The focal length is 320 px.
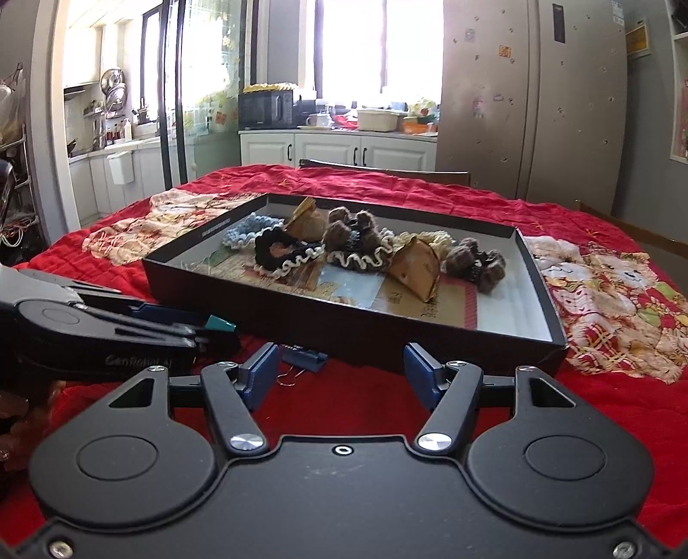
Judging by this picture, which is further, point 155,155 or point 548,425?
point 155,155

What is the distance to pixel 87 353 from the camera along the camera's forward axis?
0.291ft

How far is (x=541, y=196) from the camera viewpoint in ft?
3.978

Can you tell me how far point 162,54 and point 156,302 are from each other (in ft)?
6.261

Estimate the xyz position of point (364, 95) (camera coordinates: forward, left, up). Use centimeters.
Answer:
(206.7, -16.4, 127.2)

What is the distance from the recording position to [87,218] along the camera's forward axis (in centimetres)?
276.0

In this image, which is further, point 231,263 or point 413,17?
point 413,17

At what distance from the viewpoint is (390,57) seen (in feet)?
6.212

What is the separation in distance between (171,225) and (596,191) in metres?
1.587

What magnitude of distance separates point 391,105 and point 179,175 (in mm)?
1440

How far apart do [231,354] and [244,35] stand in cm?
261.8

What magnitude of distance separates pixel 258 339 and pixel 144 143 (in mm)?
2780

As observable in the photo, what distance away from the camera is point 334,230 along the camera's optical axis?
288 millimetres

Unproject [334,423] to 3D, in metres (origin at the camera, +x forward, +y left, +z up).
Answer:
(0.157, 0.004, -0.081)

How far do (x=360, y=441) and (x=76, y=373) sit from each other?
4.28 inches

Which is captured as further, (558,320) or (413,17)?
(413,17)

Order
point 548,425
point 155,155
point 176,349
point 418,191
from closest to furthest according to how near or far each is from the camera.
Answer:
point 548,425, point 176,349, point 418,191, point 155,155

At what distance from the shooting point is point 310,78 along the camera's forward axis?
6.890ft

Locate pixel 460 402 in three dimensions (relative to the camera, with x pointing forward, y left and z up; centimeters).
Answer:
(7.1, -2.9, -3.2)

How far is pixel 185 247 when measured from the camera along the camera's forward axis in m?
0.285

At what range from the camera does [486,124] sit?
1.187 m

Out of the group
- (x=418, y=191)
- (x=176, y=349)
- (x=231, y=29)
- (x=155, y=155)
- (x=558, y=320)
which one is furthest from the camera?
(x=155, y=155)

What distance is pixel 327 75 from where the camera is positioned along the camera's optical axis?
6.920 ft
